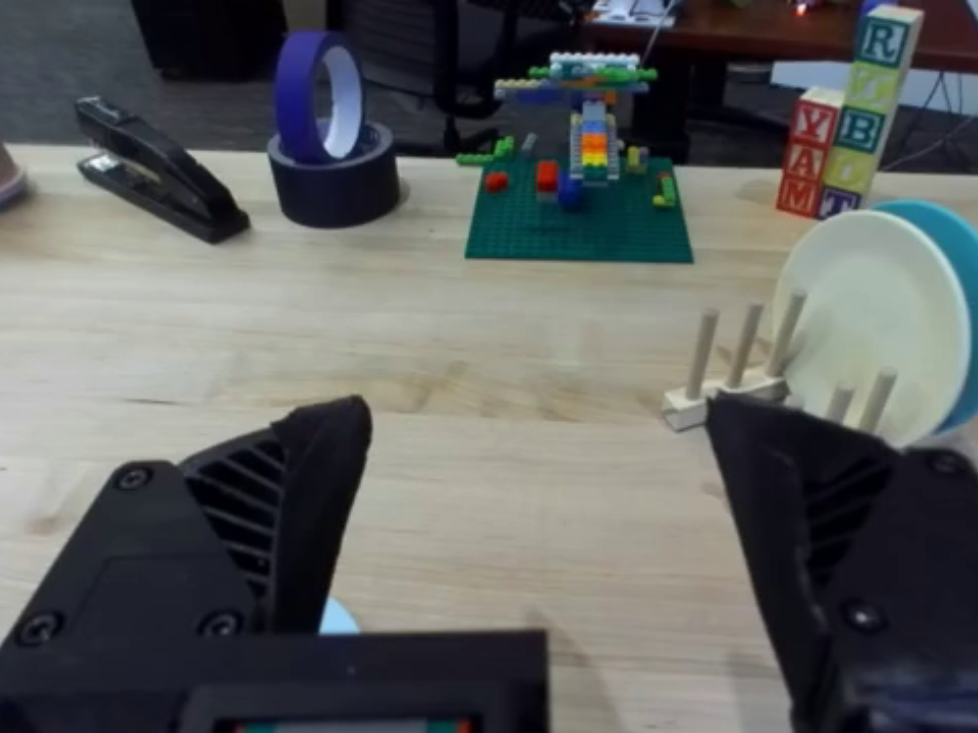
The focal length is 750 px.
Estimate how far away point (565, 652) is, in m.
0.301
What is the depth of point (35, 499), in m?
0.360
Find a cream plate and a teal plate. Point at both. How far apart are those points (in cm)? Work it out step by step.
Cream plate: at (877, 318), depth ≈ 34.5 cm
Teal plate: at (966, 286), depth ≈ 32.3 cm
Offset across the image ≈ 3.2 cm
Depth offset = 34.5 - 32.3 = 2.2 cm
Total distance = √(offset across the image² + depth offset²) = √(3.2² + 2.2²) = 3.9 cm
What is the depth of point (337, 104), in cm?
57.6
